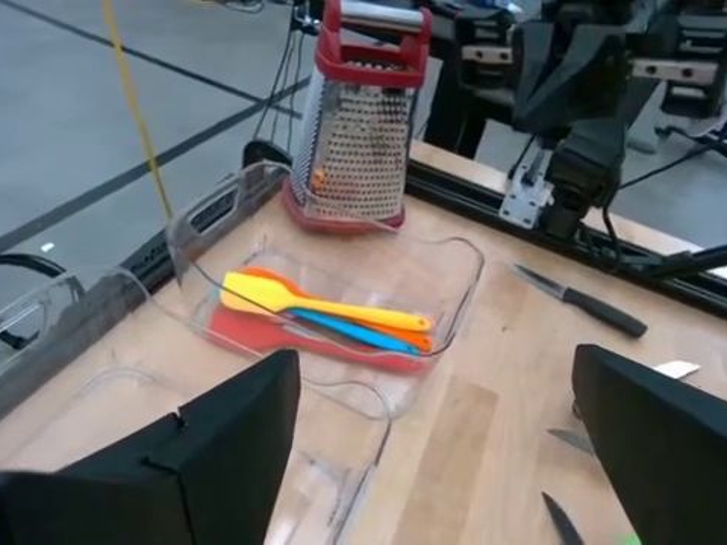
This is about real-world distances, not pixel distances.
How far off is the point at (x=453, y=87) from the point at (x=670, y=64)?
~0.734 m
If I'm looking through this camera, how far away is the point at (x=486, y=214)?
~0.684 m
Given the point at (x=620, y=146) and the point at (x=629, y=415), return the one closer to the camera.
The point at (x=629, y=415)
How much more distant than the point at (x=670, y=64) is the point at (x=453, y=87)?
~0.691 m
